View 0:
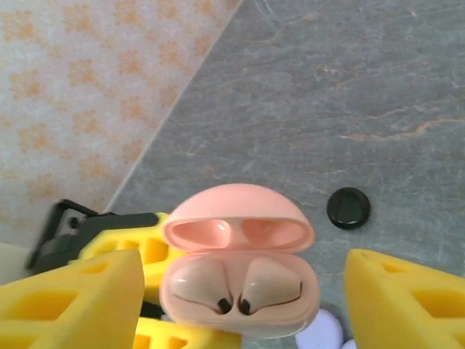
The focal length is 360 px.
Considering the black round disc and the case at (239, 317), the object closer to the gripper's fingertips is the case.
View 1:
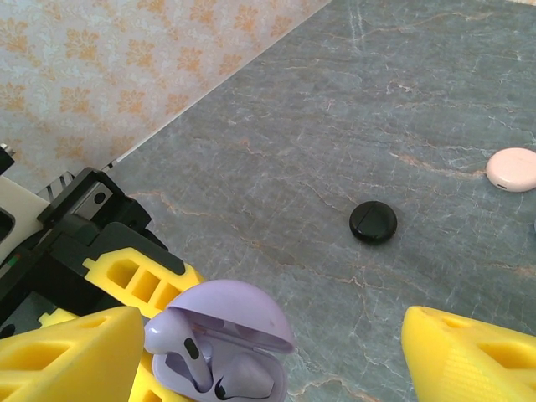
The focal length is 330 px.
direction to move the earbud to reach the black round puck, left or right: right
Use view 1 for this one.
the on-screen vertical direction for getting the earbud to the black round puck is up
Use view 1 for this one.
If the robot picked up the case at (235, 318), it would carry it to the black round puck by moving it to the right in the frame.
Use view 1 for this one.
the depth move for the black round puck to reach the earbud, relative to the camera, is closer
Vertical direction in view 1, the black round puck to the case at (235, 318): down.
